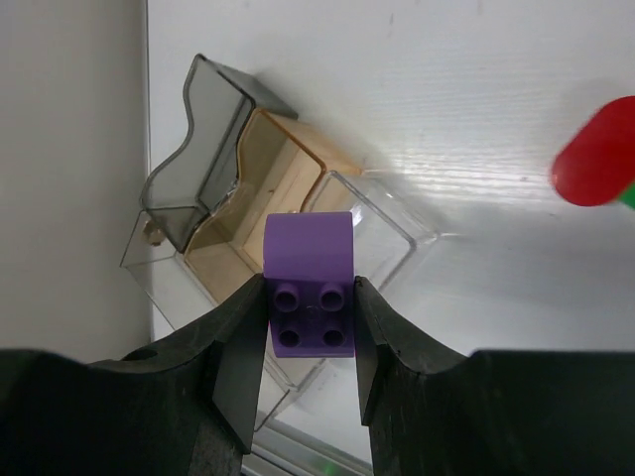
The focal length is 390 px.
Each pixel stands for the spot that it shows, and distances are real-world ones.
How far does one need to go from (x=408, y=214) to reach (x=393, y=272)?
47 mm

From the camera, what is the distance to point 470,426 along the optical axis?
0.038m

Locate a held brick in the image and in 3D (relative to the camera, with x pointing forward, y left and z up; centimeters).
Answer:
(310,260), at (13.3, 0.5, -0.9)

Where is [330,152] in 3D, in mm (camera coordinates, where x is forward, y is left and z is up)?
(311, -4, 66)

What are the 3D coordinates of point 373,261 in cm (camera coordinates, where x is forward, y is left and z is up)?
(32.5, -3.9, -2.2)

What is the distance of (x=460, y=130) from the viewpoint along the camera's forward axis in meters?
0.277

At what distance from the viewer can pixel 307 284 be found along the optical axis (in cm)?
13.5

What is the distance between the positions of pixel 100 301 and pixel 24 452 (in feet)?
1.753

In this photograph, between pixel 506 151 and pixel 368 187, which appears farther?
pixel 368 187

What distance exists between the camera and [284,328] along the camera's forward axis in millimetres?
139

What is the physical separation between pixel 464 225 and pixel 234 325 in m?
0.227

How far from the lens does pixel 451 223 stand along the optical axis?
28.8 centimetres

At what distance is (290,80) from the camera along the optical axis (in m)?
0.350

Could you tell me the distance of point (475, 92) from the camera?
0.883 feet

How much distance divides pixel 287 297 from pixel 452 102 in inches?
8.28

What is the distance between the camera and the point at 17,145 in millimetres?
403

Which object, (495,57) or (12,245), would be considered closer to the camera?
(495,57)

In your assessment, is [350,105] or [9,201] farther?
[9,201]
